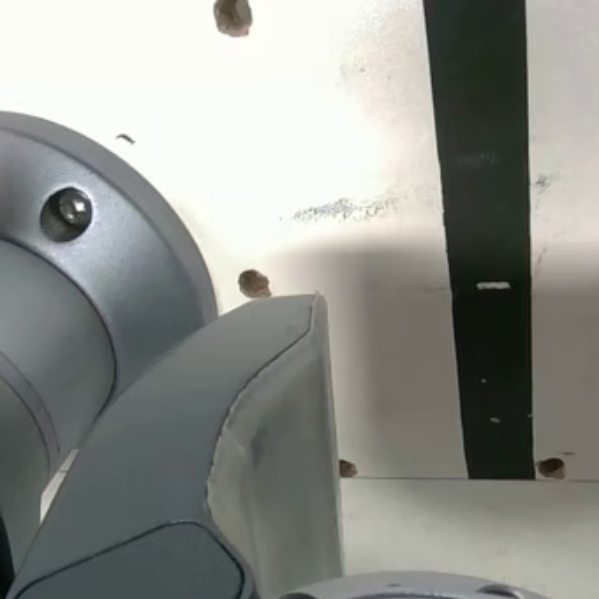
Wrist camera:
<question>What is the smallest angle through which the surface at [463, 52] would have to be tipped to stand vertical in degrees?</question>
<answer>90</answer>
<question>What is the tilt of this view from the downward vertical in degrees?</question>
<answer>33</answer>
